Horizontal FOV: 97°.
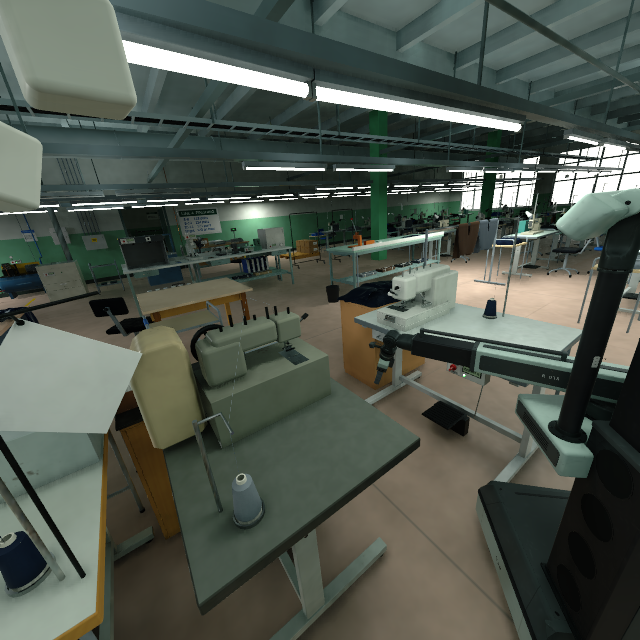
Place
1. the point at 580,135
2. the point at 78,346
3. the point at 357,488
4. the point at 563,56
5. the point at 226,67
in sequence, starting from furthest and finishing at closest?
the point at 563,56, the point at 580,135, the point at 226,67, the point at 357,488, the point at 78,346

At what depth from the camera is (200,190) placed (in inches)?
392.96

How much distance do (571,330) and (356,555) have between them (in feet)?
5.38

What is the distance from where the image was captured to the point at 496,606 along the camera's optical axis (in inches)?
43.89

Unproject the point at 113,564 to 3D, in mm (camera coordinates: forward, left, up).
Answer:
(1268, 929, -1100)

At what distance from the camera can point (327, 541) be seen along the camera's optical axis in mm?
1384

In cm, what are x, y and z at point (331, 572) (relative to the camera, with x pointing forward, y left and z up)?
(126.4, -5.2, -113.2)

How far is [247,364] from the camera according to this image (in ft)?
3.66

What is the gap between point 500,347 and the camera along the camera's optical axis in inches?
40.35

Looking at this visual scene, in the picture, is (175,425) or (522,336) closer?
(175,425)

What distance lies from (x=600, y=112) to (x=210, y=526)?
13.79m

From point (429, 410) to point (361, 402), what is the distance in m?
1.07

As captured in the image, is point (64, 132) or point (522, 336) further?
point (64, 132)

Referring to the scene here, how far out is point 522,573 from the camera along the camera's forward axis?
1.01 m

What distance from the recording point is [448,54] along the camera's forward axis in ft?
15.92

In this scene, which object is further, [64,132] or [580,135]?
[64,132]

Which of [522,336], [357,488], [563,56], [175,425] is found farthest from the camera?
[563,56]

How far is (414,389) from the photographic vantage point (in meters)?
2.46

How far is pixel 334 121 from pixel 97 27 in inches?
356.91

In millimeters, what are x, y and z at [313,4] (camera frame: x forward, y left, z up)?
(3392, 78, 3798)

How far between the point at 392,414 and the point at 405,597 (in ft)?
3.70

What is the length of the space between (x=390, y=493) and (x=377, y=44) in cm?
551.4

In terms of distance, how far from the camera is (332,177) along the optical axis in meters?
12.88
